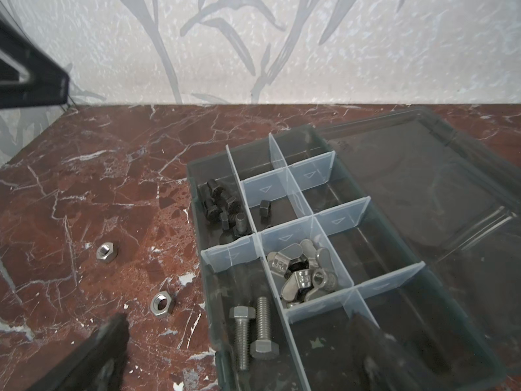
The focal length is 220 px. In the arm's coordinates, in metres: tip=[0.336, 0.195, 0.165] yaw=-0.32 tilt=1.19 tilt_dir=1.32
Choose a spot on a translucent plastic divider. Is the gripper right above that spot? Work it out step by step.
Translucent plastic divider: at (310, 171)
Spot straight below the gripper: (264, 366)
Error right in the image ≈ 0.084 m
Error up in the image ≈ 0.193 m
Image right, in the arm's axes = (cos(yaw), sin(yaw)) = (cos(-0.32), sin(-0.32)) = (0.949, -0.315)
Image up, in the arm's axes = (-sin(yaw), cos(yaw)) = (0.315, 0.949)
Move = error right * image right + error up * image up = 0.084 * (0.949, -0.315) + 0.193 * (0.315, 0.949) = (0.141, 0.157) m
Target = tip + move = (0.336, 0.195) + (0.141, 0.157) = (0.477, 0.352) m
Length of the move = sqrt(0.141^2 + 0.157^2) = 0.211 m
Lined up (within 0.02 m)? 0.211 >= 0.02, so no
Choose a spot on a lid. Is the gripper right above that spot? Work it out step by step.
Lid: at (471, 213)
Spot straight below the gripper: (264, 366)
Error right in the image ≈ 0.260 m
Error up in the image ≈ 0.131 m
Image right, in the arm's axes = (cos(yaw), sin(yaw)) = (cos(-0.32), sin(-0.32)) = (0.949, -0.315)
Image up, in the arm's axes = (-sin(yaw), cos(yaw)) = (0.315, 0.949)
Move = error right * image right + error up * image up = 0.260 * (0.949, -0.315) + 0.131 * (0.315, 0.949) = (0.288, 0.042) m
Target = tip + move = (0.336, 0.195) + (0.288, 0.042) = (0.624, 0.237) m
Length of the move = sqrt(0.288^2 + 0.042^2) = 0.291 m
Lined up (within 0.02 m)? 0.291 >= 0.02, so no
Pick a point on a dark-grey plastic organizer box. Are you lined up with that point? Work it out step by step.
Dark-grey plastic organizer box: at (288, 168)
Spot straight below the gripper: (264, 366)
Error right in the image ≈ 0.053 m
Error up in the image ≈ 0.181 m
Image right, in the arm's axes = (cos(yaw), sin(yaw)) = (cos(-0.32), sin(-0.32)) = (0.949, -0.315)
Image up, in the arm's axes = (-sin(yaw), cos(yaw)) = (0.315, 0.949)
Move = error right * image right + error up * image up = 0.053 * (0.949, -0.315) + 0.181 * (0.315, 0.949) = (0.107, 0.155) m
Target = tip + move = (0.336, 0.195) + (0.107, 0.155) = (0.443, 0.350) m
Length of the move = sqrt(0.107^2 + 0.155^2) = 0.188 m
Lined up (within 0.02 m)? 0.188 >= 0.02, so no
